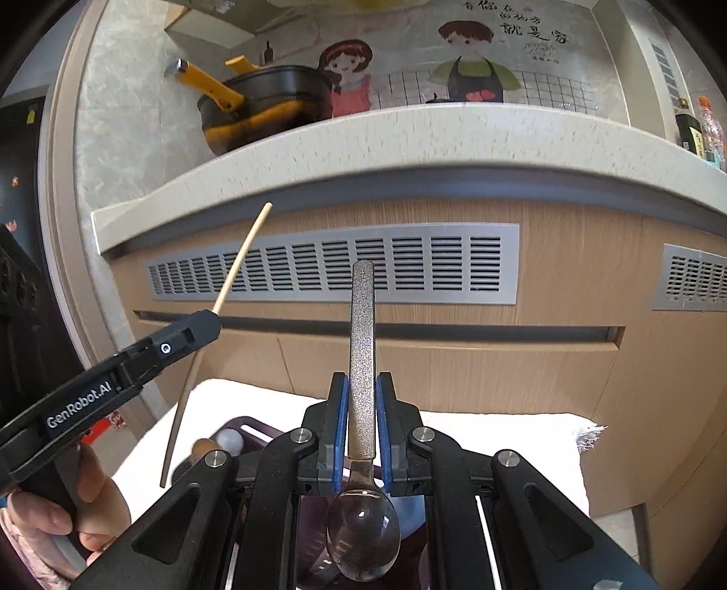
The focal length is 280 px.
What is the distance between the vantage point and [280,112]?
41.5 cm

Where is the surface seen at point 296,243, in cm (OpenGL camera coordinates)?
(-7.2, 7.1, -29.7)

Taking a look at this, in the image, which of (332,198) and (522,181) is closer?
(522,181)

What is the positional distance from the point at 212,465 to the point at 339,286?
0.820 ft

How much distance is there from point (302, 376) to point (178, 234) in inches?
11.35

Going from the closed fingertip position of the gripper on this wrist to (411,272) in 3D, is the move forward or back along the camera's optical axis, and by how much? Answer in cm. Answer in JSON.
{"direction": "forward", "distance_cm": 14.2}

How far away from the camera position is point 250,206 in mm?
295

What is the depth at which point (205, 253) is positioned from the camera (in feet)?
1.134

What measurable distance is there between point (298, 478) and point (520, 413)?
0.328 metres

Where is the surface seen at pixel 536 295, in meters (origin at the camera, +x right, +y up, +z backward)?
(0.173, 0.013, -0.239)

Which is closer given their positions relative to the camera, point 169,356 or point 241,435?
point 169,356

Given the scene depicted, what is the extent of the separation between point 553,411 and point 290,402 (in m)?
0.360

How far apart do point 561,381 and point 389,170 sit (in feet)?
0.981

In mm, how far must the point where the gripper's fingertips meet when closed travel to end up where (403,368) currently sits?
201

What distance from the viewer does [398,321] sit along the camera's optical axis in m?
0.297

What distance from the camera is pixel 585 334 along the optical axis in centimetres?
23.8

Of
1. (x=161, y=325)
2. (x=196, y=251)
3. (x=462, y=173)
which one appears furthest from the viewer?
(x=161, y=325)

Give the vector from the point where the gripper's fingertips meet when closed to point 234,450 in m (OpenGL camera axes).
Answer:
(-0.098, -0.072, -0.048)

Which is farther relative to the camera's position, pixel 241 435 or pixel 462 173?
pixel 462 173

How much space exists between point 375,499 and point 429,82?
89.8cm

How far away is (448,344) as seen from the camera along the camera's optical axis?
29.7 cm

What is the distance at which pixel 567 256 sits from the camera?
213 millimetres

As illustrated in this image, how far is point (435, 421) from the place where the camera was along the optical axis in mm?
312

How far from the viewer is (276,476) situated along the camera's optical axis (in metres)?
0.061

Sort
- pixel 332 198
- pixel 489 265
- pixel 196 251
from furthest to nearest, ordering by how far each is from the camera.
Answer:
pixel 196 251
pixel 332 198
pixel 489 265

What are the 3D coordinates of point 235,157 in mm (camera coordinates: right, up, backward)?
(-136, 162, -247)

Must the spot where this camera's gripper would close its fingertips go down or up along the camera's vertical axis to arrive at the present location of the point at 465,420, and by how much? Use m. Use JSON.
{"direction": "down", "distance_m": 0.099}
